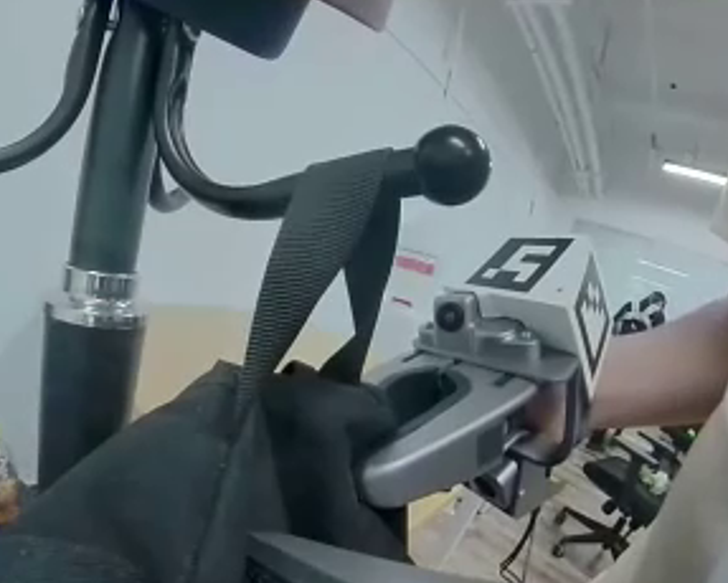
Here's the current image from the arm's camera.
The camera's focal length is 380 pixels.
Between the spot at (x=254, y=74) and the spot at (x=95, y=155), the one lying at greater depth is the spot at (x=254, y=74).
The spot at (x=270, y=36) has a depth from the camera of 15 cm.
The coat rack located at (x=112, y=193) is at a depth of 13 cm.
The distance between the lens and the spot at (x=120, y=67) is 12 cm.
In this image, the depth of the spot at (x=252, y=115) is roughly 130 cm.
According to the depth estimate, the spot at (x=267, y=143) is 138 cm from the camera.
